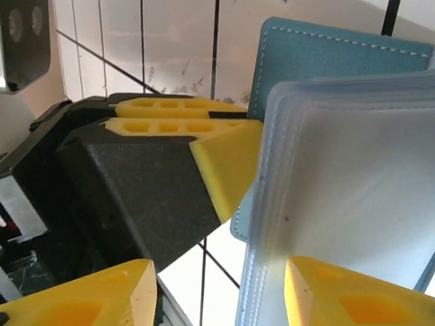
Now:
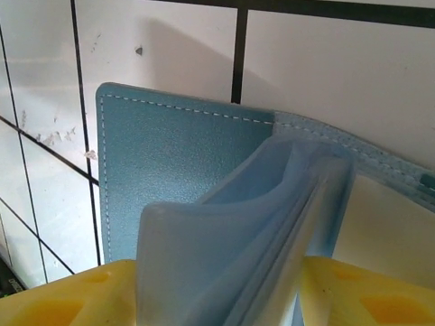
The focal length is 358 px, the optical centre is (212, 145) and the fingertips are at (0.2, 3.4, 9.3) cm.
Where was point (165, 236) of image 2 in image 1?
[325, 139]
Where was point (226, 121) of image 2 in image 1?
[382, 53]
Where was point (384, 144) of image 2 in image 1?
out of view
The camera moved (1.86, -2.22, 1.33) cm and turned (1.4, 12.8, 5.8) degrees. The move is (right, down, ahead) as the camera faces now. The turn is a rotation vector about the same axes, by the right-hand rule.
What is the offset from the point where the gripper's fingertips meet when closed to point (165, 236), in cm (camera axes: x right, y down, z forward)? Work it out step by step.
Match in image 1: (325, 139)
Lens distortion: small
With the camera's turn undone = (325, 139) rotated by (-1.4, -12.8, -5.8) degrees = (241, 141)
Disparity in y = 141 - 236 = -95 px
Pixels from centre = 141 - 145 = -4 px
Depth = (focal length * move down - pixels from centre * move ahead) / disparity = (358 * (-2.22) - (-4) * 1.33) / (-95) = (-794.76 - (-5.32)) / (-95) = -789.44 / (-95) = 8.3 cm
Right of the camera = (x - centre x) * depth / focal length = (165 - 212) * 8.3 / 358 = -1.1 cm
Down from the camera = (y - centre y) * depth / focal length = (236 - 145) * 8.3 / 358 = 2.1 cm
From the fingertips = (right, down, depth) - fingertips = (-1.1, 2.1, 8.3) - (0.2, 3.4, 9.3) = (-1.3, -1.3, -1.0) cm
Would closing now pinch that exact spot? maybe
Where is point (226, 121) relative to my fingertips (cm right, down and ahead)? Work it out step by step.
Match in image 1: (382, 53)
Lens distortion: small
With the camera's turn undone = (382, 53) rotated by (-1.4, -12.8, -5.8) degrees = (283, 57)
Disparity in y = 57 - 121 = -64 px
Pixels from centre = 57 - 145 = -88 px
Depth = (focal length * move down - pixels from centre * move ahead) / disparity = (358 * (-2.22) - (-88) * 1.33) / (-64) = (-794.76 - (-117.04)) / (-64) = -677.72 / (-64) = 10.6 cm
Right of the camera = (x - centre x) * depth / focal length = (226 - 212) * 10.6 / 358 = 0.4 cm
Down from the camera = (y - centre y) * depth / focal length = (121 - 145) * 10.6 / 358 = -0.7 cm
From the fingertips = (right, down, depth) - fingertips = (0.4, -0.7, 10.6) - (0.2, 3.4, 9.3) = (0.2, -4.1, 1.3) cm
Would closing now pinch that exact spot? no
